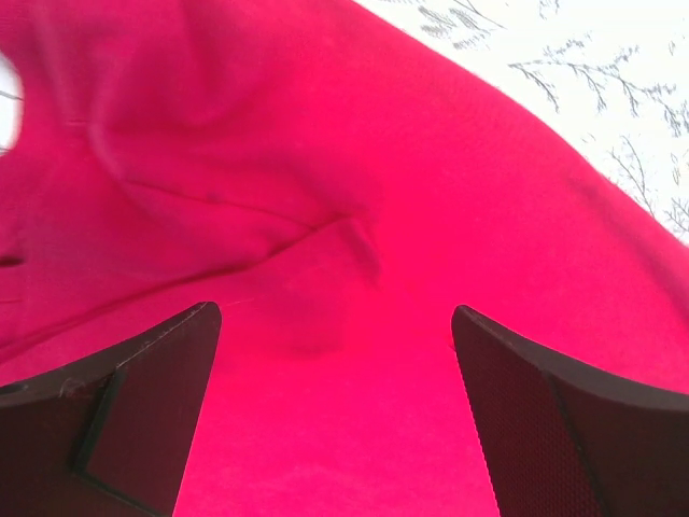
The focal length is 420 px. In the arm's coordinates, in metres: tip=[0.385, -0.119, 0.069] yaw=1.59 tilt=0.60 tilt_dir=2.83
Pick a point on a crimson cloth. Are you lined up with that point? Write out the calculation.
Crimson cloth: at (281, 162)
Going straight down, the gripper lands at: (311, 271)
Gap right in the image ≈ -0.012 m
Gap up in the image ≈ 0.048 m
Image right, in the arm's axes = (cos(yaw), sin(yaw)) = (cos(1.59), sin(1.59)) = (-0.019, 1.000)
Image up, in the arm's axes = (-sin(yaw), cos(yaw)) = (-1.000, -0.019)
Move = gap right × image right + gap up × image up = -0.012 × (-0.019, 1.000) + 0.048 × (-1.000, -0.019) = (-0.048, -0.013) m
New position = tip + move = (0.385, -0.119) + (-0.048, -0.013) = (0.337, -0.132) m
Length of the move = √((-0.048)² + (-0.013)²) = 0.050 m
Lined up (within 0.02 m)? 0.050 ≥ 0.02, so no
